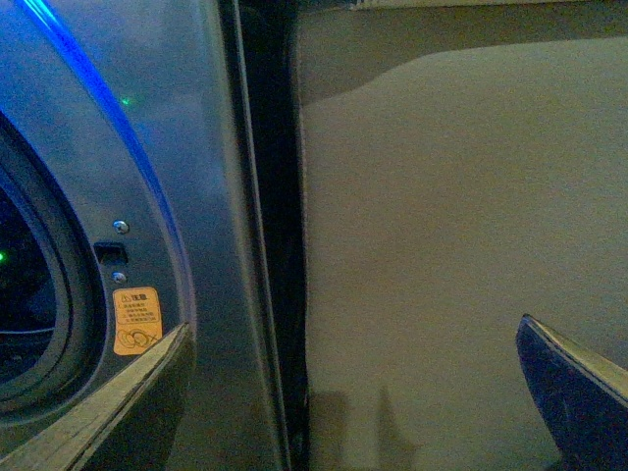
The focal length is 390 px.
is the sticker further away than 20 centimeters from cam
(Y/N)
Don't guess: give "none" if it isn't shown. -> Y
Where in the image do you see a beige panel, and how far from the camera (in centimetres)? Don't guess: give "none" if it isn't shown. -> (461, 225), 22.9 centimeters
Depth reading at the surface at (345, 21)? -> Roughly 18.4 centimeters.
